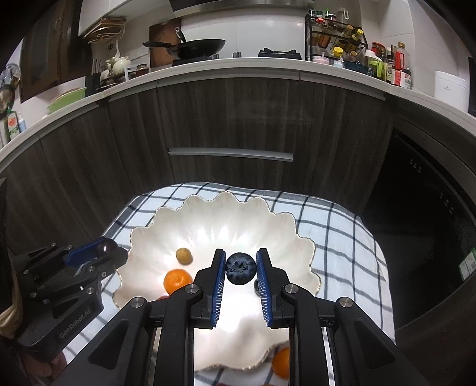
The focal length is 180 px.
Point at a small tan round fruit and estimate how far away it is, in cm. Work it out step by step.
Pixel: (183, 256)
Edge pixels: (180, 247), (187, 265)
Span in pixels = sqrt((187 - 180)**2 + (265 - 247)**2) = 19 px
True span ~ 3.1 cm
Depth = focal length * true span / span in pixels = 180 * 3.1 / 19 = 29.4 cm
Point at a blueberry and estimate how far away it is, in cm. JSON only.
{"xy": [241, 269], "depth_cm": 10.5}
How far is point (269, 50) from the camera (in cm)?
62.3
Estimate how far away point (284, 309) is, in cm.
6.4
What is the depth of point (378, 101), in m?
0.468
